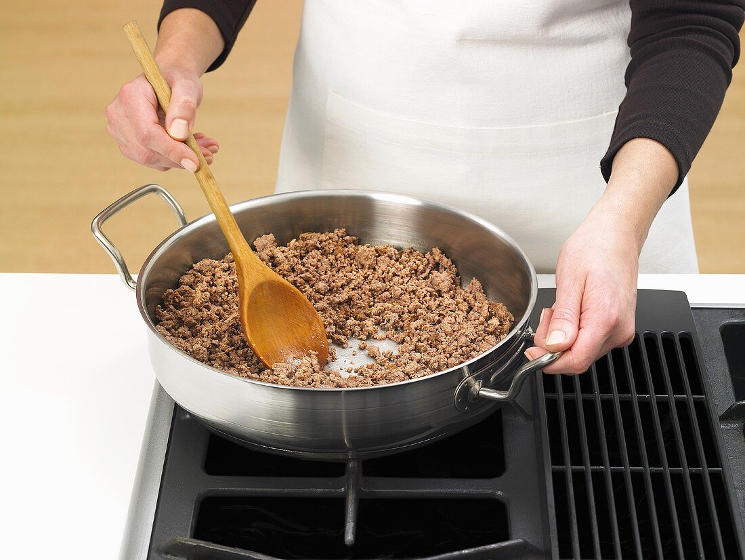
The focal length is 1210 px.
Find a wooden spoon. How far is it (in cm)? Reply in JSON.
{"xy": [259, 283], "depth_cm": 89.4}
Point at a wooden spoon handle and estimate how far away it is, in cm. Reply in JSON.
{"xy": [192, 142], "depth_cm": 89.8}
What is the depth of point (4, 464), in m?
0.826
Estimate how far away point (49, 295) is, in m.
0.973
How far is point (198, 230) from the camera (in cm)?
93.9
